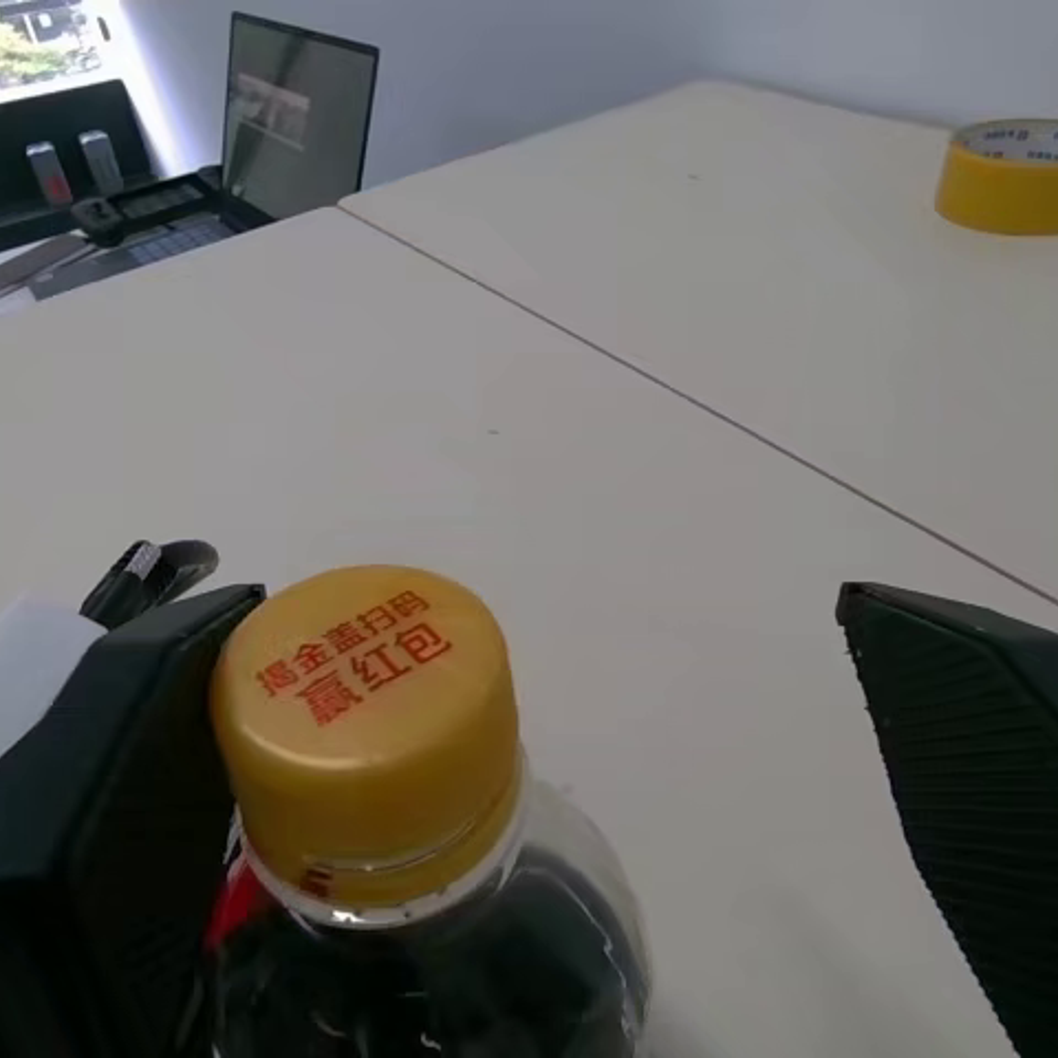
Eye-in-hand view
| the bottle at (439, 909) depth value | 9 cm. |
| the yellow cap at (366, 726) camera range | 7 cm. |
